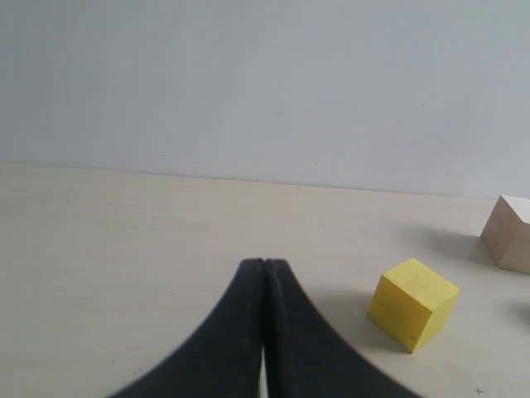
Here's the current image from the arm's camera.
How far would the fingers have to move in a straight line to touch the yellow cube?
A) 53 centimetres
B) 33 centimetres
C) 85 centimetres
-> B) 33 centimetres
